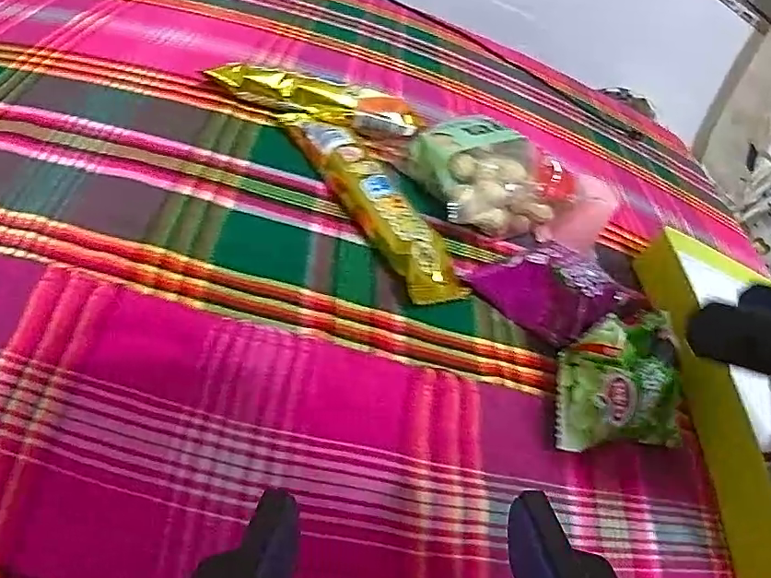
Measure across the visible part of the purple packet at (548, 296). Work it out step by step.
True size ≈ 4.2 cm
Edges: (523, 328), (581, 254)
Size in pixels = √((581 - 523)² + (328 - 254)²) = 94 px
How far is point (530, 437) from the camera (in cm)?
21.1
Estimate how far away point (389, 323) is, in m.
0.220
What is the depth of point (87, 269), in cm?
18.0
